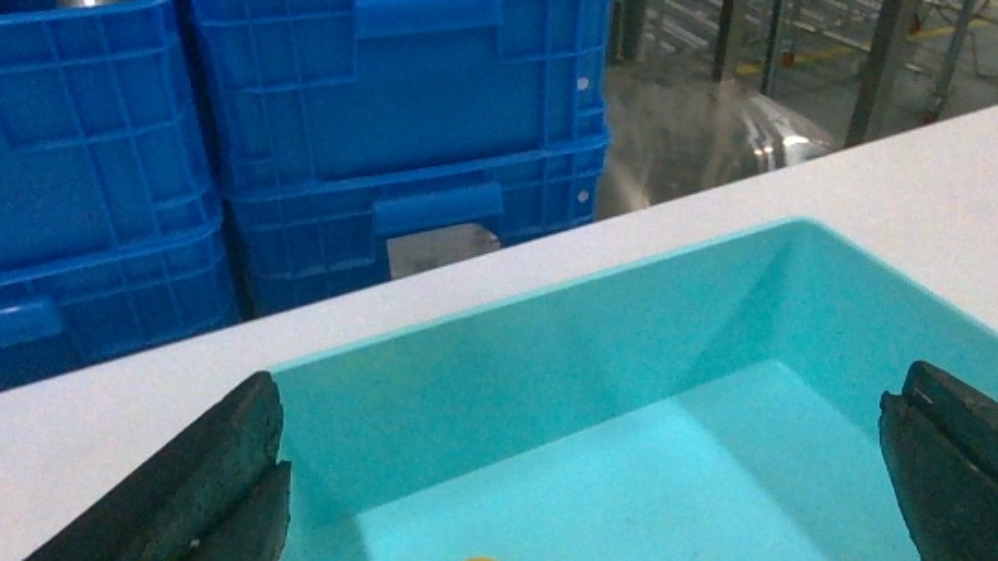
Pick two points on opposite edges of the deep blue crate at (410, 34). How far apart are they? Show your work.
Real size ≈ 29.9 cm
Opposite edges: (206, 66), (608, 5)
Size in pixels = √((608 - 206)² + (66 - 5)²) = 407 px
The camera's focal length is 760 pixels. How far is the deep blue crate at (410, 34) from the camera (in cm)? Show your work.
Depth = focal length × real size / size in pixels = 760 × 29.9 / 407 = 55.8 cm
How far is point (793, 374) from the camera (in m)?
0.446
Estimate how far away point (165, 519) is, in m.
0.073
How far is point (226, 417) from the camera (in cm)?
8.7
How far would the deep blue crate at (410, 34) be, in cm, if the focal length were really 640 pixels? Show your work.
Depth = focal length × real size / size in pixels = 640 × 29.9 / 407 = 47.0 cm
